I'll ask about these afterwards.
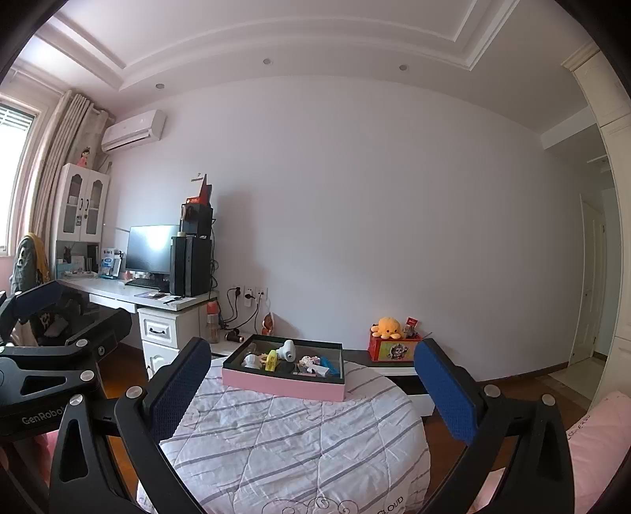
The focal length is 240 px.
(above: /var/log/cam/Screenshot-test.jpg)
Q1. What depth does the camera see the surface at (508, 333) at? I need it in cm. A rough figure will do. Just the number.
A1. 153

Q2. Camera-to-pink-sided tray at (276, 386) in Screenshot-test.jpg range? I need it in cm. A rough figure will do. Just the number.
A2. 49

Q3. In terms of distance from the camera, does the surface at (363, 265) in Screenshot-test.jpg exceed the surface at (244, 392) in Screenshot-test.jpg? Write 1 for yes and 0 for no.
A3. 1

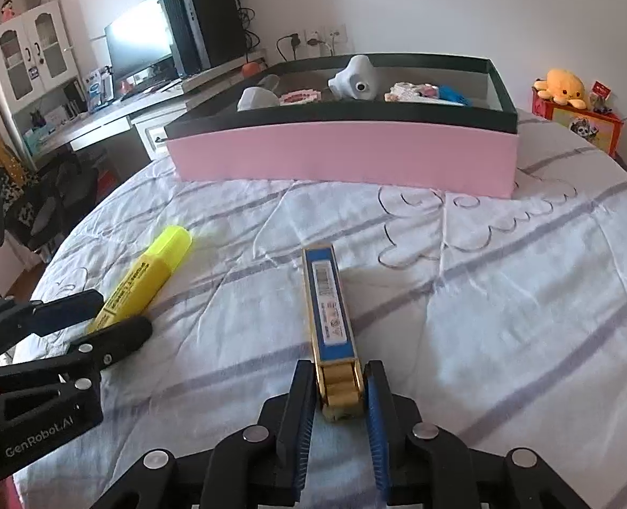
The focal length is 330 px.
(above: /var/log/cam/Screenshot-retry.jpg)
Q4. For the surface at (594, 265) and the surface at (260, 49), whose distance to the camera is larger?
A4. surface at (260, 49)

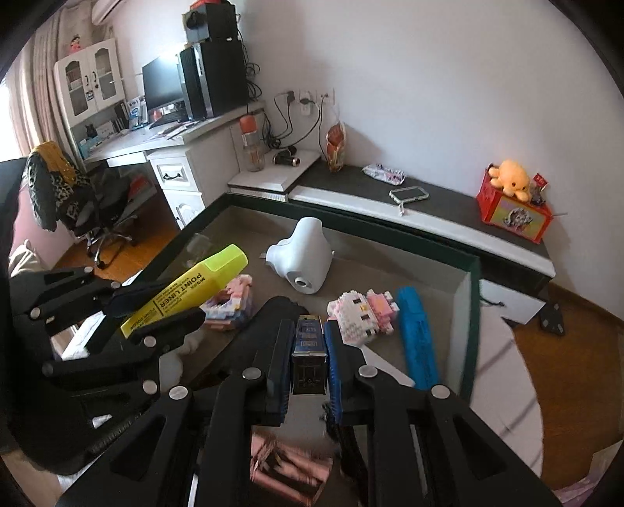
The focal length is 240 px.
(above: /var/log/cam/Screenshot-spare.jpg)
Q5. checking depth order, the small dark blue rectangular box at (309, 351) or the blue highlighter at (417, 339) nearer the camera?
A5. small dark blue rectangular box

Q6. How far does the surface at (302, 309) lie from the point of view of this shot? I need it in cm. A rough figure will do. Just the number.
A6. 20

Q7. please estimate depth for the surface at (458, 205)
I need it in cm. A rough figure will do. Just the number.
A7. 84

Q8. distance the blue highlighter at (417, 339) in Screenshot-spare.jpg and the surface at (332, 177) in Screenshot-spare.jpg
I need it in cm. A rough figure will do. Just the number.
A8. 94

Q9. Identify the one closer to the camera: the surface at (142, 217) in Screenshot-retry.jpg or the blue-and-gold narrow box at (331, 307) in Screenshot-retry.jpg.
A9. blue-and-gold narrow box at (331, 307) in Screenshot-retry.jpg

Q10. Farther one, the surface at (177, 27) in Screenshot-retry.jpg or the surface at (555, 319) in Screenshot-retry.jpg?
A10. surface at (177, 27) in Screenshot-retry.jpg

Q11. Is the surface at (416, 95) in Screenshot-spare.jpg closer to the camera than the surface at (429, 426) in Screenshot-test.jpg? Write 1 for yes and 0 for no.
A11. 1

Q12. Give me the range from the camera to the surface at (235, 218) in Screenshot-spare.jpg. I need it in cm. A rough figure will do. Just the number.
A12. 27

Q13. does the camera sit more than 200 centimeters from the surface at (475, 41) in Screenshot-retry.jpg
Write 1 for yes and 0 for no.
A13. 0

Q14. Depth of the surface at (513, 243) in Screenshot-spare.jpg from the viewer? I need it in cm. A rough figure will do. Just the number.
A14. 67

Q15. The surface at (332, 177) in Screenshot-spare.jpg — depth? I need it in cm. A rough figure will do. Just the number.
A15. 99

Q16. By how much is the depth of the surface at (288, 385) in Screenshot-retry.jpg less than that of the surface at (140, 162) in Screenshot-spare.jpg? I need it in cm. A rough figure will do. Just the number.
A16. 73

